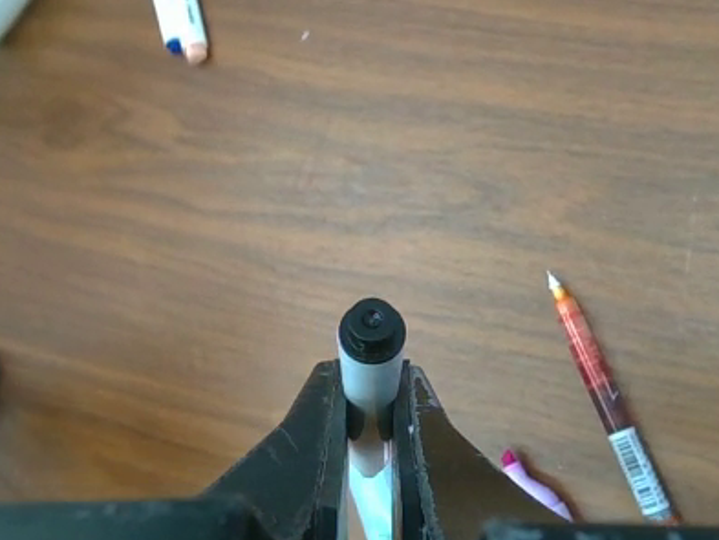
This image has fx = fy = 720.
Operator: Given 20 in, is the spot at pixel x=619, y=279 nearer the camera than that?
Robot: Yes
Operator: Given 30 in, is the spot at pixel x=295, y=260 nearer the camera than that?
Robot: Yes
Operator: Given 9 in, is the spot at pixel x=125, y=32 nearer the camera than that?
Robot: No
Operator: Given 20 in, is the spot at pixel x=659, y=22 nearer the camera than that?
Robot: Yes
Operator: Given 4.5 in, is the spot at pixel x=597, y=96 nearer the camera than that?
Robot: No
